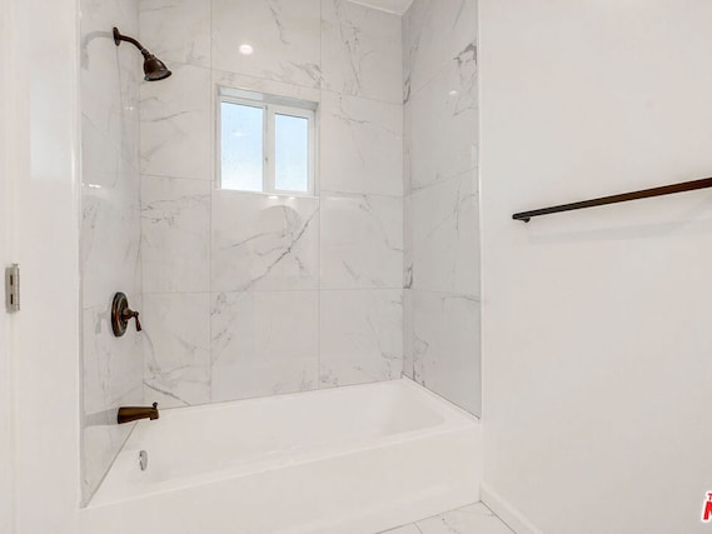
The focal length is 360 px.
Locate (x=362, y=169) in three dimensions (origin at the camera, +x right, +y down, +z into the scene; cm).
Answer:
(4, -59, 215)

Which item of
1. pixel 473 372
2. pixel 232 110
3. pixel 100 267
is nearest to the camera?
pixel 100 267

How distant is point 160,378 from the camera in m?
1.78

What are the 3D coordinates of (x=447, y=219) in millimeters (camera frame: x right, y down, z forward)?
(476, -247, 1844)

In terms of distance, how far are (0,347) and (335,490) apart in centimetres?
112

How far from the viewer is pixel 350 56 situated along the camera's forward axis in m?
2.12

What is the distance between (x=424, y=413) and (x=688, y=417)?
1145mm

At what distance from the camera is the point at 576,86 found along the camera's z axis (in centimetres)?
116

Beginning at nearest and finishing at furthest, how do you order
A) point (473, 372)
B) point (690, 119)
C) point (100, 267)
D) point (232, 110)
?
point (690, 119) → point (100, 267) → point (473, 372) → point (232, 110)

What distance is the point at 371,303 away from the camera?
218 cm

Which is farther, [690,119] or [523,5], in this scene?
[523,5]

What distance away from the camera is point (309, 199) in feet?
6.64

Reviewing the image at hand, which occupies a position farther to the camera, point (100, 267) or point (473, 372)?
point (473, 372)

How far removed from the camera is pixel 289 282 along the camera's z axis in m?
2.00

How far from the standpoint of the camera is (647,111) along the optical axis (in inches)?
37.9

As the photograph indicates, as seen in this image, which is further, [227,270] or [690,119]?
[227,270]

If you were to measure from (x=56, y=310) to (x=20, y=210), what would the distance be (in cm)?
27

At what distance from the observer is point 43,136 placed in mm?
886

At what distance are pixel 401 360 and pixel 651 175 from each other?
64.6 inches

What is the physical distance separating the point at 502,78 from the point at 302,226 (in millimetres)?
1198

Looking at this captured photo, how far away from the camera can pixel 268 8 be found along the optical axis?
1.94 m

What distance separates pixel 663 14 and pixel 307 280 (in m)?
1.72

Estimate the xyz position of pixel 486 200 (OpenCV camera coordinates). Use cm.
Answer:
(58, -30, 159)
